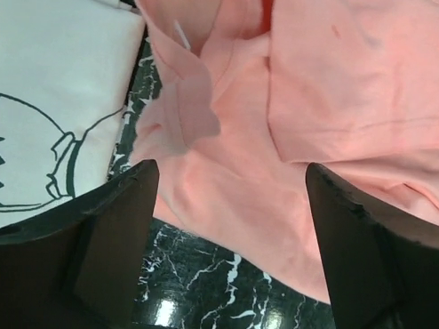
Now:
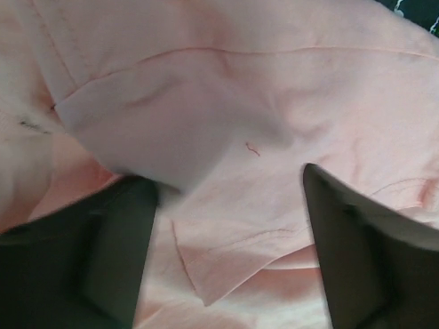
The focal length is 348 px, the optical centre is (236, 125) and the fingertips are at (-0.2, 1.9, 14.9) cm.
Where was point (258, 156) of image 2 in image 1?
[336, 37]
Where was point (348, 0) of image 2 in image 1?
out of view
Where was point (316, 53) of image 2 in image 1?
out of view
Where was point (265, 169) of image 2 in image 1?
[338, 55]
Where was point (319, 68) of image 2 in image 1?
out of view
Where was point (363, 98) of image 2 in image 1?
[402, 22]
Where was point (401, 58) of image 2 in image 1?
[426, 2]
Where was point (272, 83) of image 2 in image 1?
out of view
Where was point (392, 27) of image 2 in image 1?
out of view
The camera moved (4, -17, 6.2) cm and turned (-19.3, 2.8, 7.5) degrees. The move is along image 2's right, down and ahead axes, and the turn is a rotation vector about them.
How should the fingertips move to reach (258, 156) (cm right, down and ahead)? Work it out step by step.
Same point in image 1: (336, 37)
Lens distortion: small
Without the rotation = (336, 37) rotated by (19.3, -2.8, -7.5) degrees = (310, -117)
Disparity in y = -117 - 156 = -273 px
Pixels from centre = -117 - 125 = -242 px
Depth = (focal length * move down - pixels from centre * move ahead) / disparity = (348 * (-17) - (-242) * 6.2) / (-273) = (-5916 - (-1500.4)) / (-273) = -4415.6 / (-273) = 16.2 cm
Right of the camera = (x - centre x) * depth / focal length = (258 - 236) * 16.2 / 348 = 1.0 cm
Down from the camera = (y - centre y) * depth / focal length = (156 - 125) * 16.2 / 348 = 1.4 cm
From the fingertips = (right, down, depth) - fingertips = (1.0, 1.4, 16.2) - (-0.2, 1.9, 14.9) = (1.2, -0.5, 1.3) cm
Would closing now pinch that exact spot? maybe
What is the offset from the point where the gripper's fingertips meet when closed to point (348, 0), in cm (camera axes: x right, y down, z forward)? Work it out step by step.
Same point in image 1: out of view, so can't triangulate
Estimated depth ~ 14.3 cm
Right of the camera = (x - centre x) * depth / focal length = (348 - 236) * 14.3 / 348 = 4.6 cm
Down from the camera = (y - centre y) * depth / focal length = (0 - 125) * 14.3 / 348 = -5.1 cm
From the fingertips = (right, down, depth) - fingertips = (4.6, -5.1, 14.3) - (-0.2, 1.9, 14.9) = (4.8, -7.0, -0.6) cm
Would closing now pinch that exact spot? no
